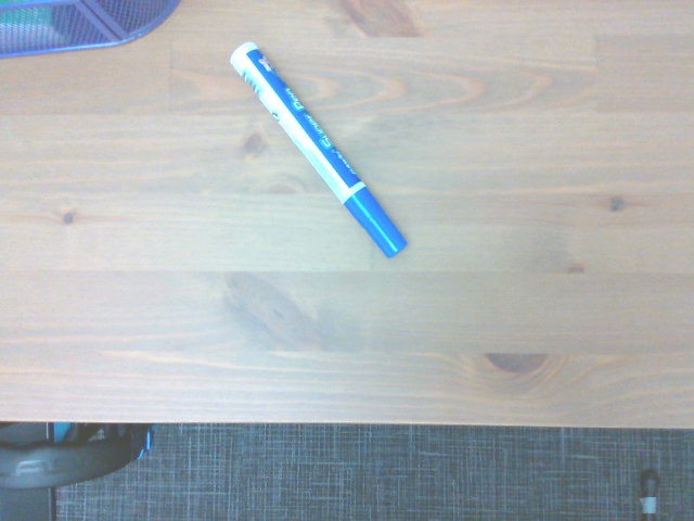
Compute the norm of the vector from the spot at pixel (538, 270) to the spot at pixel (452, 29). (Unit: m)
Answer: 0.146 m
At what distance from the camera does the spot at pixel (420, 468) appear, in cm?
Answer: 112.7 cm
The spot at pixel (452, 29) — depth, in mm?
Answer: 379 mm
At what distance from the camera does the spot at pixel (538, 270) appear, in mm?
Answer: 372 mm
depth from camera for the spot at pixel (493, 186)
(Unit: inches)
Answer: 14.7 in
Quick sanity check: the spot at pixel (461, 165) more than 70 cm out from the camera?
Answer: No
